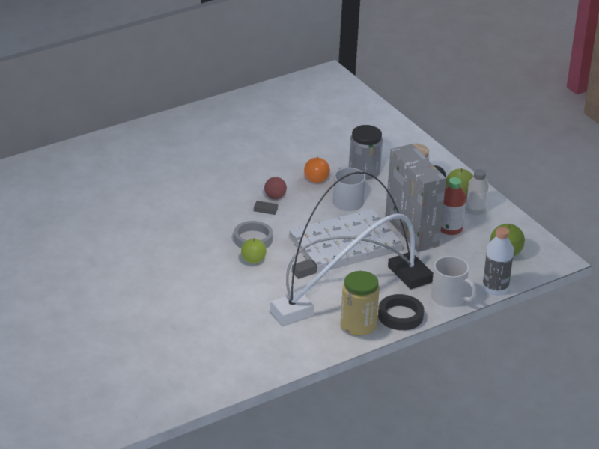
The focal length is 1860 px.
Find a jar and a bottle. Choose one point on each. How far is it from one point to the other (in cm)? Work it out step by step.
Jar: at (359, 303), depth ≈ 420.4 cm
Bottle: at (498, 263), depth ≈ 435.5 cm
Offset across the image ≈ 34.1 cm
Depth offset = 435.5 - 420.4 = 15.1 cm
Distance = √(offset across the image² + depth offset²) = √(34.1² + 15.1²) = 37.3 cm
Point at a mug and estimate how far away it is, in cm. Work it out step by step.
Location: (451, 282)
Edge pixels: (454, 257), (454, 306)
Apparent size = 306 - 257 = 49 px
Real size ≈ 11.8 cm
Depth = focal length × real size / apparent size = 1860 × 11.8 / 49 = 447.9 cm
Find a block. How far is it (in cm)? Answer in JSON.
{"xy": [304, 269], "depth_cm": 442.6}
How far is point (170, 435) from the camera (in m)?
3.99
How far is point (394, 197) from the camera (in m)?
4.58
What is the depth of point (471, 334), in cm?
540.0
